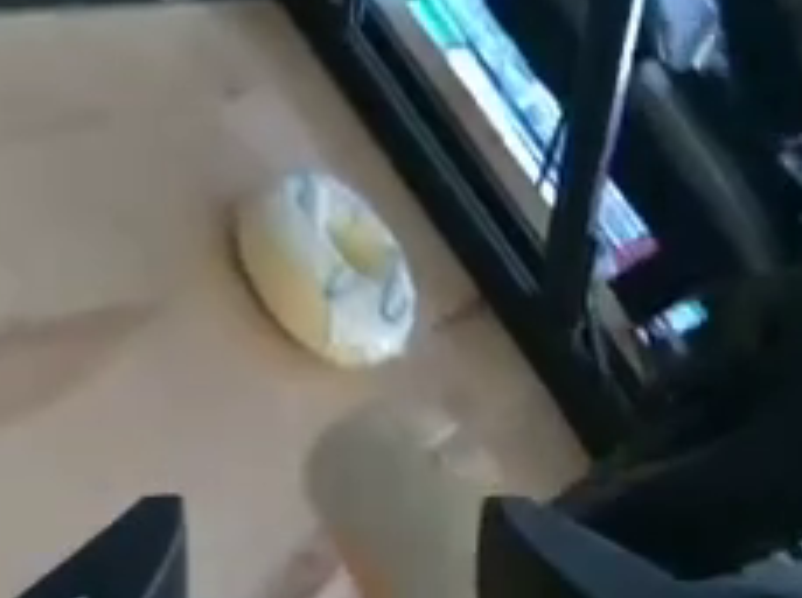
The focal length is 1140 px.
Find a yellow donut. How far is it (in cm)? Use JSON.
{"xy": [320, 257], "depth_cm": 41.0}
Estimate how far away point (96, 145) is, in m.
0.40
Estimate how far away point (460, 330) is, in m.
0.53
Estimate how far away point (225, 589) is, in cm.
32.5
